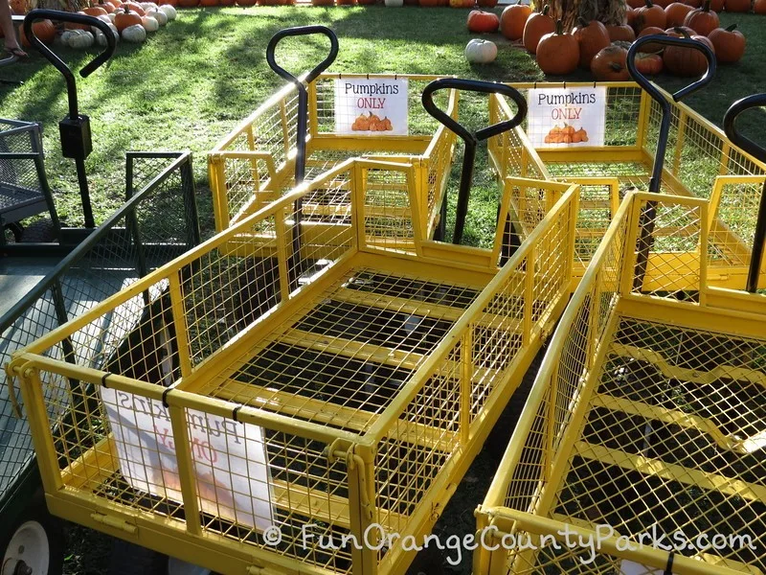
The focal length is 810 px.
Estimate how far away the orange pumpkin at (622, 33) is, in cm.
1050.8
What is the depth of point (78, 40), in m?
11.46
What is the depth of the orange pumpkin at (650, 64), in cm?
1036.7
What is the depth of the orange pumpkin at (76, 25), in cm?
1194.5
